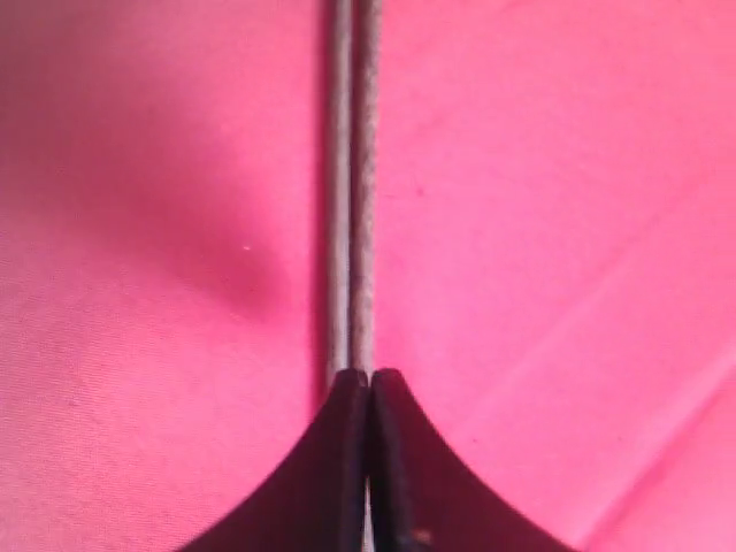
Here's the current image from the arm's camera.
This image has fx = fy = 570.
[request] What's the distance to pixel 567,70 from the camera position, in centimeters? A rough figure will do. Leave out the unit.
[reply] 16
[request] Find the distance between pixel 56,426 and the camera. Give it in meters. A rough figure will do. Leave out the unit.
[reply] 0.13
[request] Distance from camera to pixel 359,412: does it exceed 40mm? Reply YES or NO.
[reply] YES
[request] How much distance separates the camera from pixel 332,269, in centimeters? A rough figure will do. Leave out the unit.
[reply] 15
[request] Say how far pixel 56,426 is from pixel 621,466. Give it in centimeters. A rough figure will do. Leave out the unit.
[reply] 15
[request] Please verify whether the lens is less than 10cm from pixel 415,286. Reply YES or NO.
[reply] NO
